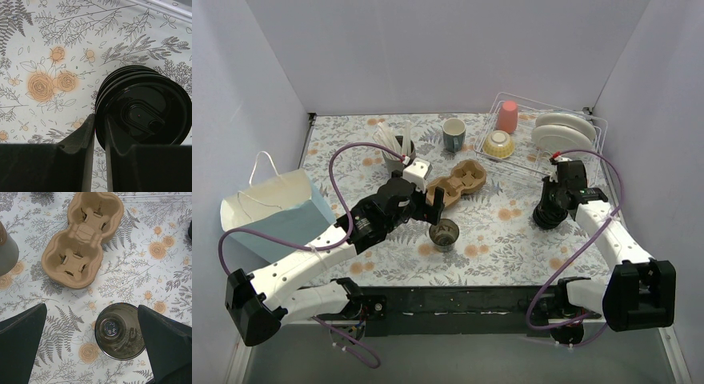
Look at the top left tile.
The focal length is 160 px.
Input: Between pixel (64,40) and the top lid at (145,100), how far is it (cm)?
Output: 13 cm.
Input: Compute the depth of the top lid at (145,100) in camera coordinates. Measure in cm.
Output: 15 cm.
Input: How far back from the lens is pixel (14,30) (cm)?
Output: 22 cm.
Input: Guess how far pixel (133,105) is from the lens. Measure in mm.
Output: 147 mm.
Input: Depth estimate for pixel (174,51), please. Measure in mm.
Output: 189 mm.
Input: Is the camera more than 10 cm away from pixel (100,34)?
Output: Yep.
